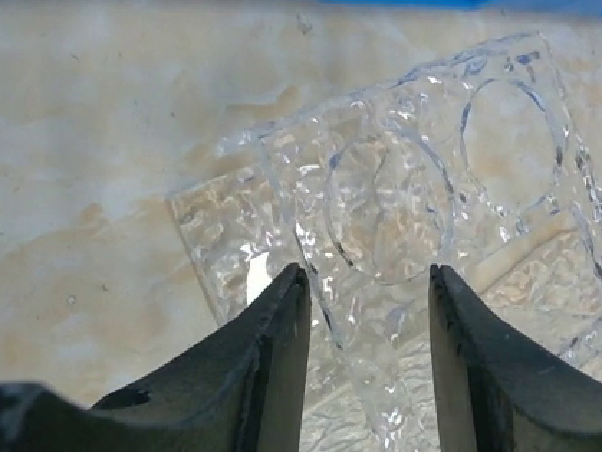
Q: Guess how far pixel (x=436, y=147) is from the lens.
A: about 25.5cm
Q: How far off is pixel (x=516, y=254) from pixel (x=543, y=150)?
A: about 5.4cm
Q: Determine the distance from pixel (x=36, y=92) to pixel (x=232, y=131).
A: about 6.0cm
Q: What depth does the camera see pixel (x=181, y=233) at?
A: about 20.7cm
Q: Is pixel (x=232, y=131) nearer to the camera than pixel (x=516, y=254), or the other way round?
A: pixel (x=232, y=131)
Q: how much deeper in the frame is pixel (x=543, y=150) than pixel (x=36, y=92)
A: about 9.6cm
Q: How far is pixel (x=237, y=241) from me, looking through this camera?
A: about 21.5cm
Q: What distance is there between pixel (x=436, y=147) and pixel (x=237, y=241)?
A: about 9.5cm
